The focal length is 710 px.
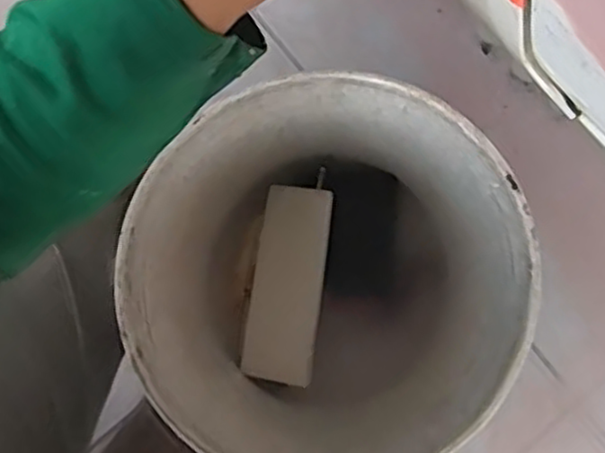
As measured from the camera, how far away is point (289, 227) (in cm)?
75.1

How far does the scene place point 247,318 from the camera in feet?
2.519

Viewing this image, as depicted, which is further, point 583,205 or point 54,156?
point 583,205

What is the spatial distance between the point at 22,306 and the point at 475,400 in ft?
1.132

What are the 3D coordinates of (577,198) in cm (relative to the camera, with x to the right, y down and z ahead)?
(33.1, -3.5, 84.7)

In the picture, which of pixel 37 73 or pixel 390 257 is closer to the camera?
pixel 37 73

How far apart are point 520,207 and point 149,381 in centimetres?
29.2

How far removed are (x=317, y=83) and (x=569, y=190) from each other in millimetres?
442

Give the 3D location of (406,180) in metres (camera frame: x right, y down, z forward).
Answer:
(0.110, -0.050, 0.747)

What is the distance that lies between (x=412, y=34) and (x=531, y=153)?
210 millimetres

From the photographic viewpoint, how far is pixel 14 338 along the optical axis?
55.3 cm

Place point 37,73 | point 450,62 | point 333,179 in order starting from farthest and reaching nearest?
point 450,62 → point 333,179 → point 37,73

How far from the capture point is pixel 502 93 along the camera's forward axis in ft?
2.857

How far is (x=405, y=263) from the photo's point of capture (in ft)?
2.453

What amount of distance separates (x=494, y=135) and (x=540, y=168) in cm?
6.9

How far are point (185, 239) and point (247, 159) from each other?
103 millimetres

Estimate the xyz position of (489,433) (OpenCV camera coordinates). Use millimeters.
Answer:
(210, 229, 820)

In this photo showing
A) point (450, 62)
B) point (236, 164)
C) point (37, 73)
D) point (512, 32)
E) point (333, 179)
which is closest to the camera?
point (37, 73)

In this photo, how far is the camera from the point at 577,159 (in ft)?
2.783

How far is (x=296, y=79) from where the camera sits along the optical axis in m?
0.539

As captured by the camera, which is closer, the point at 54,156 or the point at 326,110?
the point at 54,156

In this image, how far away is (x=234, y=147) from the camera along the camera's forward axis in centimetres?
65.1

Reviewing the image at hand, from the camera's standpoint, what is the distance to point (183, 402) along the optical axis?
1.829 feet
